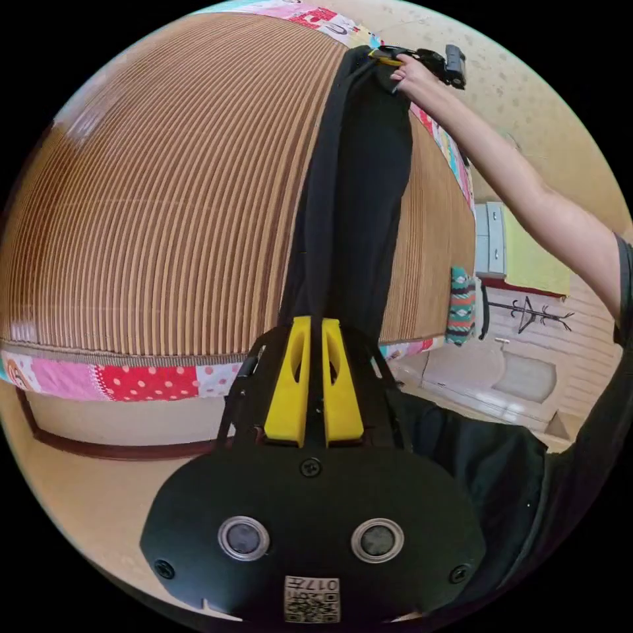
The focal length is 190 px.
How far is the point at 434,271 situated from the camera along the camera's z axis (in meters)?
0.565

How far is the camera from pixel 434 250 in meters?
0.544

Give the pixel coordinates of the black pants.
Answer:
(356,198)

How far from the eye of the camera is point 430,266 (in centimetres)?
53.7

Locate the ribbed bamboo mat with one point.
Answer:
(165, 198)
